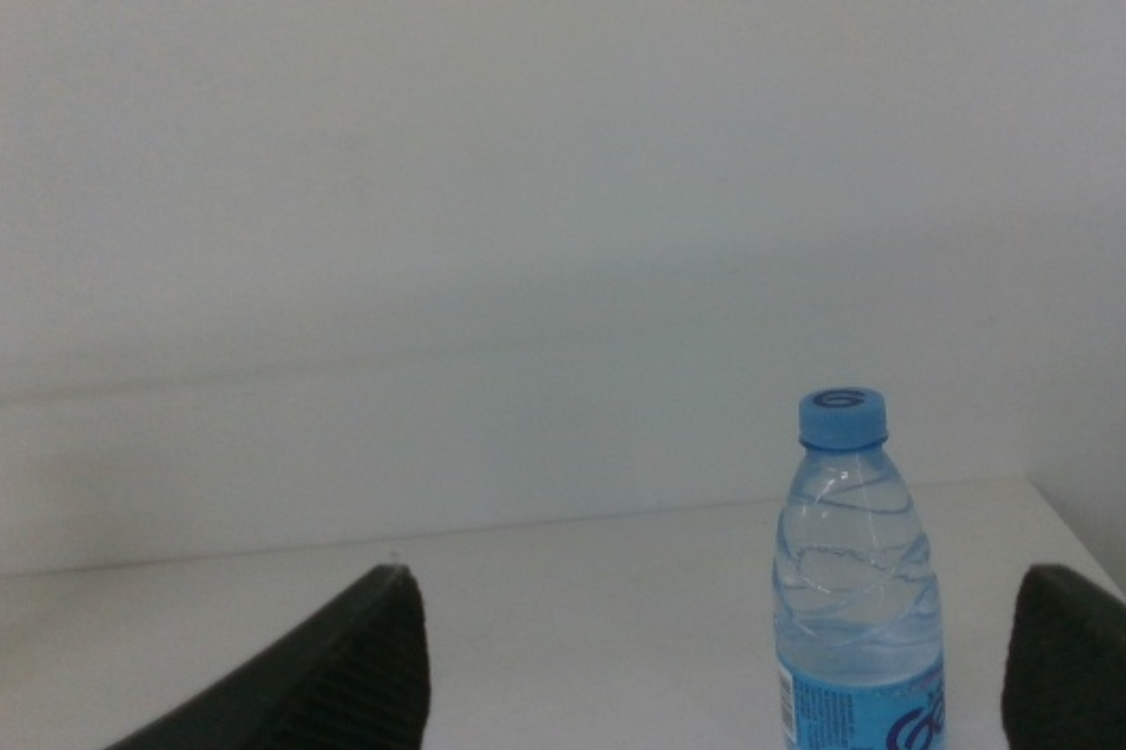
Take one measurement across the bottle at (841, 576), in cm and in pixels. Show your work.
Physical size ≈ 6.0 cm
Opposite edges: (775, 579), (934, 574)
Size in pixels = √((934 − 775)² + (579 − 574)²) = 159 px
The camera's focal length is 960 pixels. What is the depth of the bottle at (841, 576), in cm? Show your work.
Distance from the camera = focal length × physical size / size in pixels = 960 × 6.0 / 159 = 36.2 cm
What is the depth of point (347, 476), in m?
0.669
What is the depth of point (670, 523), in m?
0.656
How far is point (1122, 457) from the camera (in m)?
0.653
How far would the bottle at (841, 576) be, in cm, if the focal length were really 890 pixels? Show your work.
Distance from the camera = focal length × physical size / size in pixels = 890 × 6.0 / 159 = 33.6 cm
